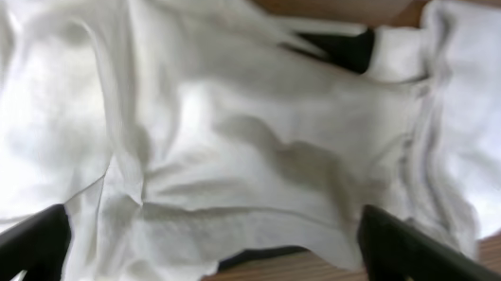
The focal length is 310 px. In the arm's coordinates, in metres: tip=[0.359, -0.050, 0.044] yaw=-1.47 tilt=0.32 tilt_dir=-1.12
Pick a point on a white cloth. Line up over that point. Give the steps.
White cloth: at (212, 147)
Going straight down, the gripper lands at: (182, 152)
Error right in the picture: about 0.013 m
Error up in the picture: about 0.002 m
Picture right, in the arm's axes = (cos(yaw), sin(yaw)) = (cos(-1.47), sin(-1.47)) = (0.101, -0.995)
Picture up, in the arm's axes = (-sin(yaw), cos(yaw)) = (0.995, 0.101)
Move = error right * picture right + error up * picture up = 0.013 * (0.101, -0.995) + 0.002 * (0.995, 0.101) = (0.003, -0.013) m
Target = tip + move = (0.359, -0.050) + (0.003, -0.013) = (0.362, -0.063) m
Distance to move = sqrt(0.003^2 + (-0.013)^2) = 0.013 m
Already lined up (within 0.02 m)? 0.013 < 0.02, so yes
